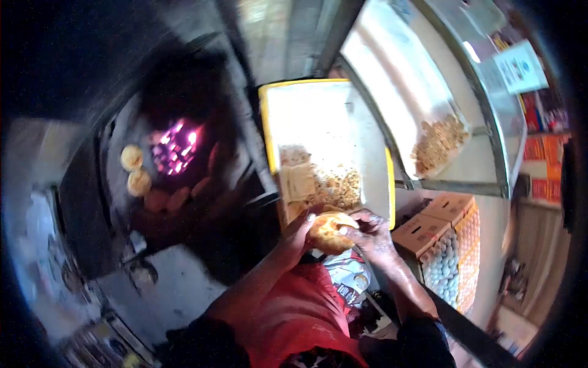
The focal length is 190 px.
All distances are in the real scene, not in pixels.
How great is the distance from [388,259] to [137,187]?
0.773m

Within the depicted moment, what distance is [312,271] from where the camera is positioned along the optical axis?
0.687m

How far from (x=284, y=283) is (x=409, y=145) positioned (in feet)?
2.067

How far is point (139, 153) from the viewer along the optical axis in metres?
0.536

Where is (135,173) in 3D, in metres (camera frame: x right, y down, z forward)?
(-0.558, -0.050, 0.514)

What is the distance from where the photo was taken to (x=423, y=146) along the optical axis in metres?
0.547

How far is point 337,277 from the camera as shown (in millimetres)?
1020

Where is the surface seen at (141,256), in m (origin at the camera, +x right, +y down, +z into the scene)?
(-1.046, 0.491, 0.953)

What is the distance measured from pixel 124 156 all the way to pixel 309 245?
0.711m

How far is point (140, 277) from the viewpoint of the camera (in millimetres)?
962

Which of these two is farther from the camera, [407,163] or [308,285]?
[308,285]

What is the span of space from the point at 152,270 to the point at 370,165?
60.30 inches

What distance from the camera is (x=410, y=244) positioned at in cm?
85.0

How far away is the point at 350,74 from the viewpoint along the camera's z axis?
525mm

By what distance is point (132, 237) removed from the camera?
0.480 metres

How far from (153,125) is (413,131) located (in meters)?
0.956

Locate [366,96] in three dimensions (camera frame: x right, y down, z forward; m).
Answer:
(0.254, -0.296, 0.532)

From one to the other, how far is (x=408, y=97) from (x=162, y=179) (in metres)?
0.959

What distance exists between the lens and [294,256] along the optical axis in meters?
0.367
